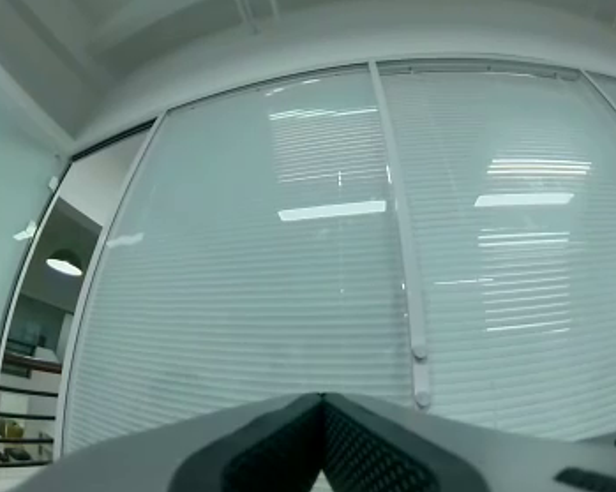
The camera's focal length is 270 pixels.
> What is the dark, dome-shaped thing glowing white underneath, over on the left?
A hanging pendant lamp.
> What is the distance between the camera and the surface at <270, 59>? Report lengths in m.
1.157
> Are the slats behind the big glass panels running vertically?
No, the slats behind the glass run horizontally.
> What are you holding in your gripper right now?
I don't see anything held in my gripper.
